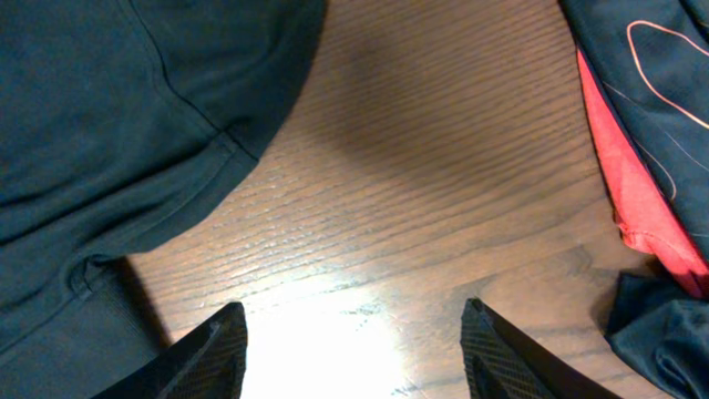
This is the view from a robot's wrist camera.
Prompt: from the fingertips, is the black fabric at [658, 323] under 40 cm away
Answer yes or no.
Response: yes

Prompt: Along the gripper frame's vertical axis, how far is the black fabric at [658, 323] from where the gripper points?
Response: down 7.3 cm

